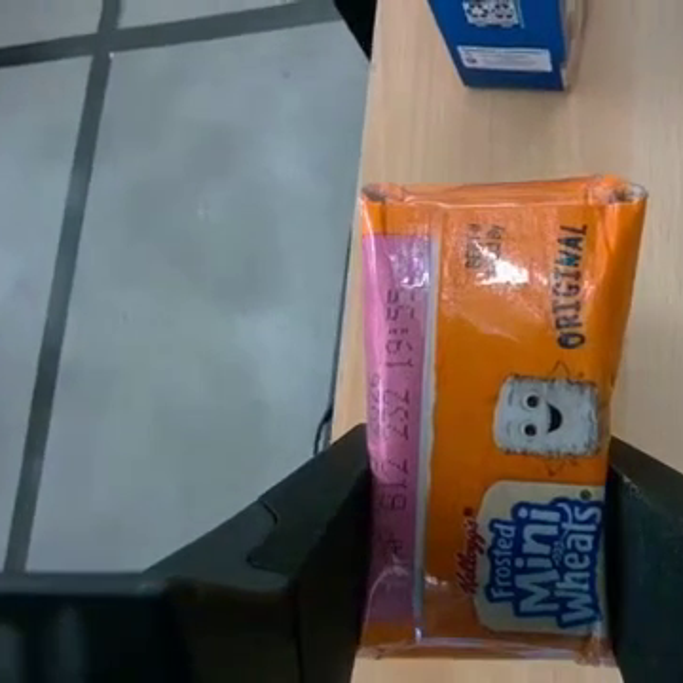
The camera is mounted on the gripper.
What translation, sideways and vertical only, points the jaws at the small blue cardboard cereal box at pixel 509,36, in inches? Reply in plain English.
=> Slide 0.6 in right and 3.2 in up.
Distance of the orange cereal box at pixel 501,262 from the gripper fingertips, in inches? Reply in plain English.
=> Approximately 1.6 in.
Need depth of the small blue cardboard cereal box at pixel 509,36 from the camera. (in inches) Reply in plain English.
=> Estimated at 7.8 in.
